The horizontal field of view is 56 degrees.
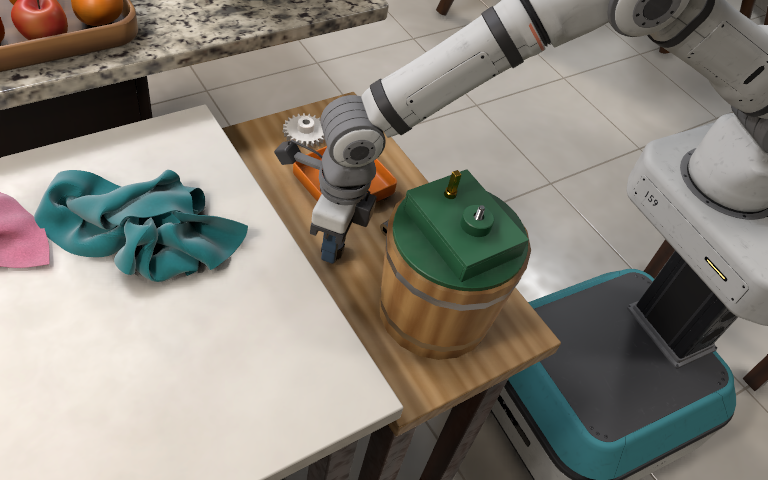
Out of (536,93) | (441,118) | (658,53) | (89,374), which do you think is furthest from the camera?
(658,53)

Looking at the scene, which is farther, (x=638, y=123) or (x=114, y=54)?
(x=638, y=123)

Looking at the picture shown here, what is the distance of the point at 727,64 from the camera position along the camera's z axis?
36.27 inches

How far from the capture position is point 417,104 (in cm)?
85.4

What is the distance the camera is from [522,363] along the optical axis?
1.012 metres

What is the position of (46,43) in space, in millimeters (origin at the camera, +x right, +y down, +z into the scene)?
(-469, -273, 1011)

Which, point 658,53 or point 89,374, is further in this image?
point 658,53

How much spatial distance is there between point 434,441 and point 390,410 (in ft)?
3.010

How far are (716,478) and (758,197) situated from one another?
95.4 centimetres

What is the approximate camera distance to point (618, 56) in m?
2.893

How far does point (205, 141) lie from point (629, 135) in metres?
1.876

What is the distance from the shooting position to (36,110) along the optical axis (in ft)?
3.692

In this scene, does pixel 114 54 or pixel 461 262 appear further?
pixel 114 54

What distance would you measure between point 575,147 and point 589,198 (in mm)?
239

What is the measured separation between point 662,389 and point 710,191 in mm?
614

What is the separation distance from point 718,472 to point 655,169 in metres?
0.986

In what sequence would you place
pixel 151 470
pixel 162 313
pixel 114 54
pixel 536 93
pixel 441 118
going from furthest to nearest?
1. pixel 536 93
2. pixel 441 118
3. pixel 114 54
4. pixel 162 313
5. pixel 151 470

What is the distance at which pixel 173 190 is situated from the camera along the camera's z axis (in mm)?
999

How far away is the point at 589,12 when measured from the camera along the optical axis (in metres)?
0.807

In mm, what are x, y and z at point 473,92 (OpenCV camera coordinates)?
(322, -530, 2615)

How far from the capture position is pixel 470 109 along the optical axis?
255.2 centimetres

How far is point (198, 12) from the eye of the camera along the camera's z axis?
116.2 cm

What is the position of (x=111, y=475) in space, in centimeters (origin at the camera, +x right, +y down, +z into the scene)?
(-29.1, 25.1, 77.7)
